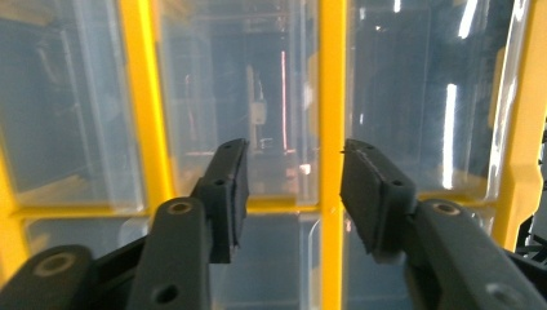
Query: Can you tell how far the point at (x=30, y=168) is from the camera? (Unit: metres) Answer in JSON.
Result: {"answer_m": 0.157}
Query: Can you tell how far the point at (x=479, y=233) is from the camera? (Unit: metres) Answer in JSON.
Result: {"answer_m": 0.063}
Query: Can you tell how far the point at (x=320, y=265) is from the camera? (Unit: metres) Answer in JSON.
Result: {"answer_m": 0.161}
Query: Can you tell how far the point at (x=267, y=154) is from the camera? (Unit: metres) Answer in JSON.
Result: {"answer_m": 0.154}
